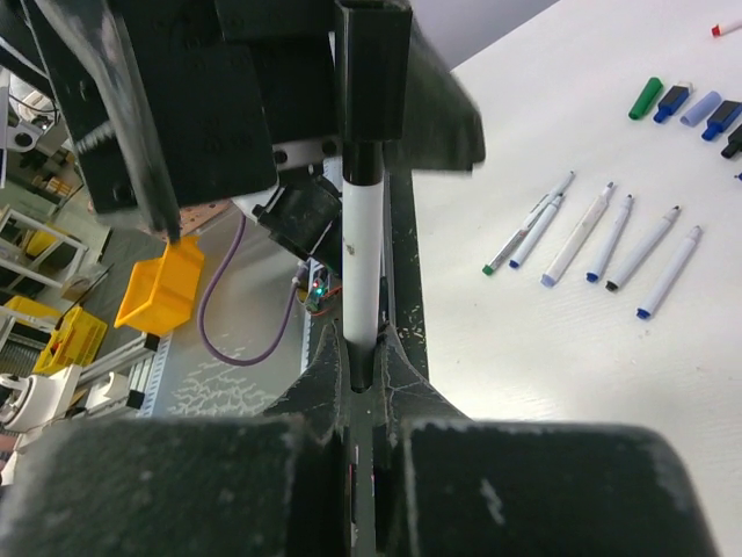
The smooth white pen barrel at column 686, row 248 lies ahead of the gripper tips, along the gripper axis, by 15.3 centimeters.
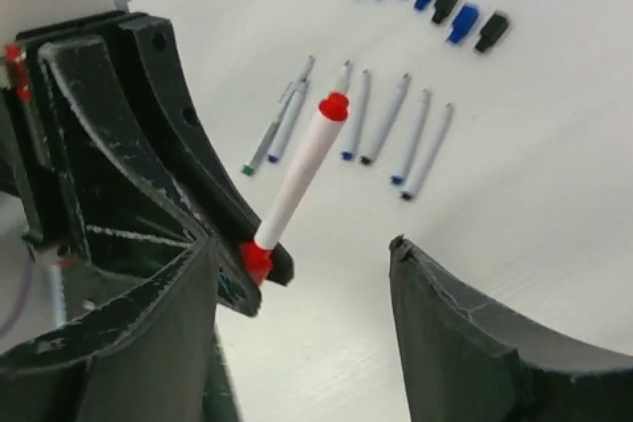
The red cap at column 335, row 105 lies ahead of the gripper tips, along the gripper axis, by 3.4 centimeters.
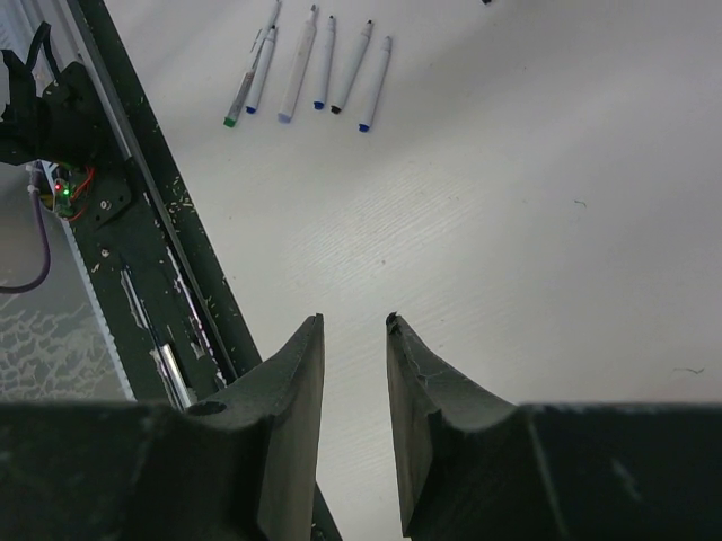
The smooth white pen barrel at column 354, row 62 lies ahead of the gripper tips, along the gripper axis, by 30.9 centimeters.
